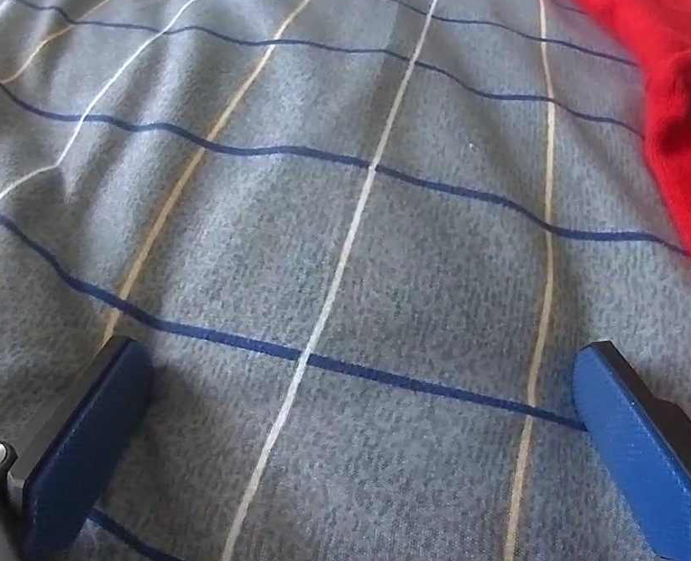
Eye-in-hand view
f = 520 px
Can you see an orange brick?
No.
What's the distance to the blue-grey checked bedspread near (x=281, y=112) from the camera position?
14.1cm.
